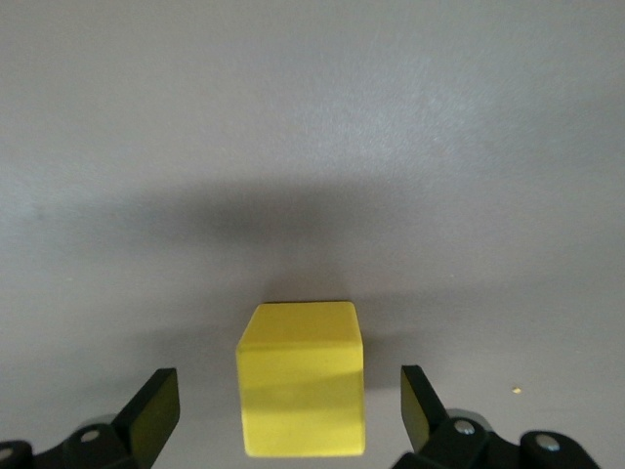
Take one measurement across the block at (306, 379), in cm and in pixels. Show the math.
Physical span ≈ 4.9 cm
Edges: (238, 381), (362, 378)
Span in the image = √((362 - 238)² + (381 - 378)²) = 124 px
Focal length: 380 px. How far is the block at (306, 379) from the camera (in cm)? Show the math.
Depth = focal length × physical span / span in the image = 380 × 4.9 / 124 = 15.0 cm
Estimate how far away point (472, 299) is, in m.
0.185
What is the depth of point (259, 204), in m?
0.180
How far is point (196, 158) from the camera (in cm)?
17.7
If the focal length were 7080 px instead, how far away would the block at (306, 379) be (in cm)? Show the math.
Depth = focal length × physical span / span in the image = 7080 × 4.9 / 124 = 279.8 cm
